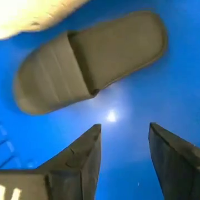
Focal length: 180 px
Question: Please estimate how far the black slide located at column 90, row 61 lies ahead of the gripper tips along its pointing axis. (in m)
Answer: About 0.163 meters, forward only.

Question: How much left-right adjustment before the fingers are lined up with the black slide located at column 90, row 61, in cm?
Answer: My estimate is 3.8 centimeters to the left.

